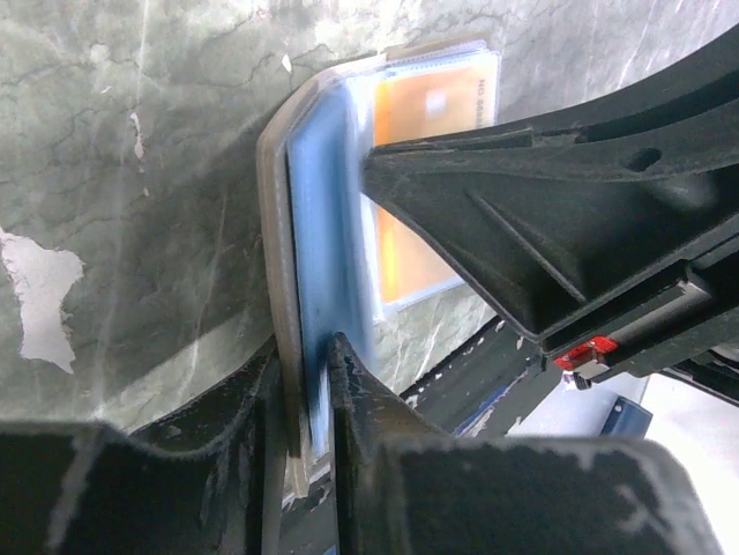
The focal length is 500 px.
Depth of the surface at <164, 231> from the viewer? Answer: Roughly 0.131 m
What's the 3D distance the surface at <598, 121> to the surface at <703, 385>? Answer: Roughly 0.287 m
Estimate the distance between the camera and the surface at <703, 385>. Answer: Roughly 0.354 m
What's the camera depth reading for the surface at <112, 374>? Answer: Roughly 0.133 m
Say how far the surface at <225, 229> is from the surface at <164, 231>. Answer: Roughly 0.019 m
